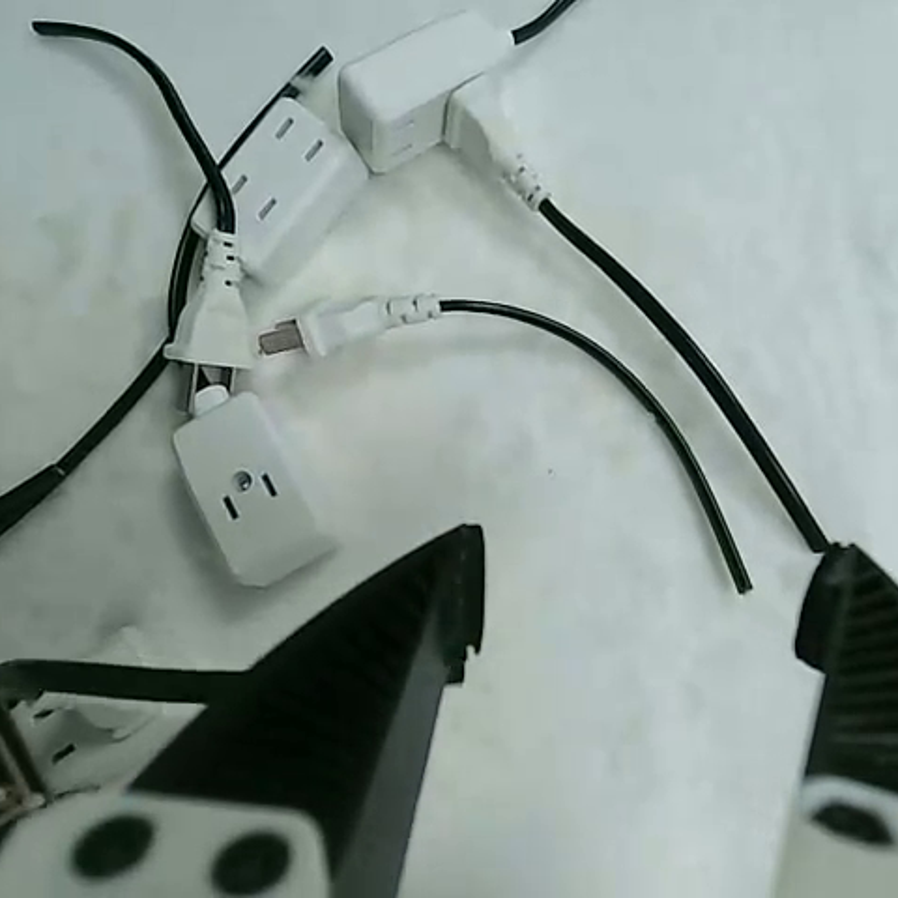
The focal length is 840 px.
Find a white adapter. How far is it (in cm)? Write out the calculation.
Location: (240, 472)
Opposite edges: (200, 393), (289, 572)
Span in pixels = sqrt((289 - 200)**2 + (572 - 393)**2) = 200 px
Physical span ~ 5.7 cm
Distance = focal length * physical span / span in pixels = 840 * 5.7 / 200 = 23.9 cm
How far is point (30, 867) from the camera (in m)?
0.068
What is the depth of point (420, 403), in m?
0.249
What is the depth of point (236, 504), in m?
0.229
